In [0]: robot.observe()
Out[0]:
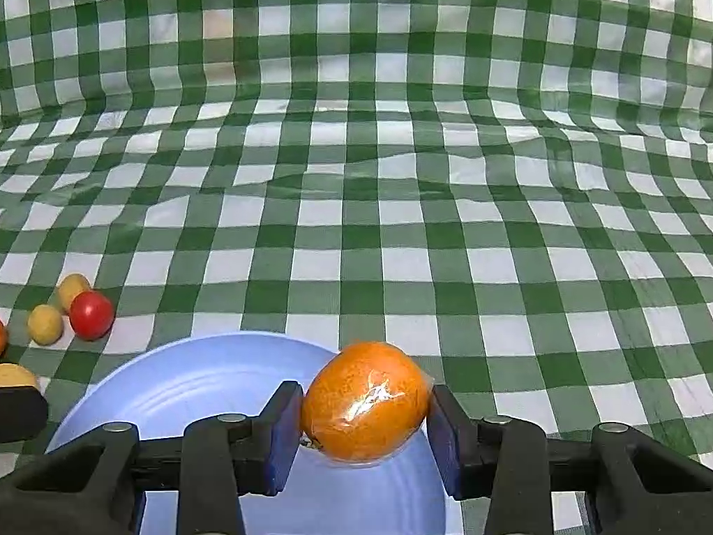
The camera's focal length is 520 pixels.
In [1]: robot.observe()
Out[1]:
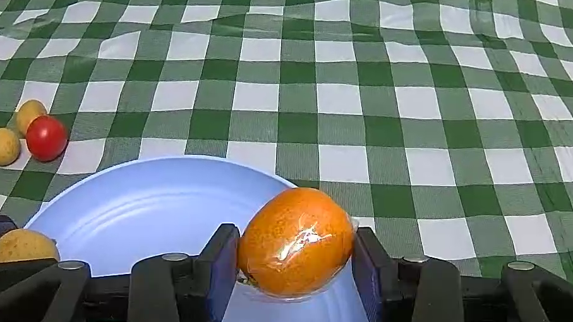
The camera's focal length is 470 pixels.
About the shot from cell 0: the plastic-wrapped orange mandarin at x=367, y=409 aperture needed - 3.5 cm
